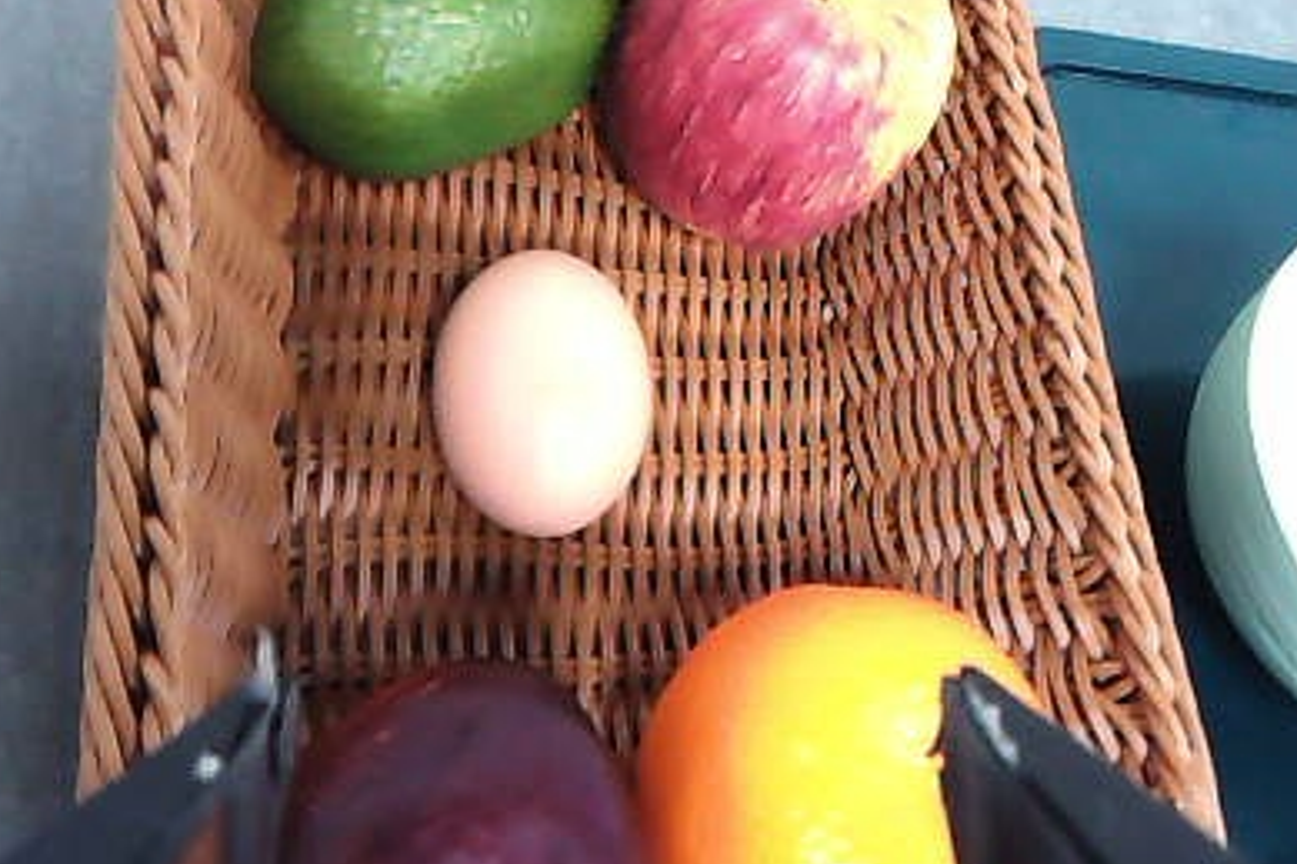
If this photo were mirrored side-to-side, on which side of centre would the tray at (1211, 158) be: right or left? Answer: left
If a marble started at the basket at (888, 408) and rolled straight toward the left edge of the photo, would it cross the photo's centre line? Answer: yes
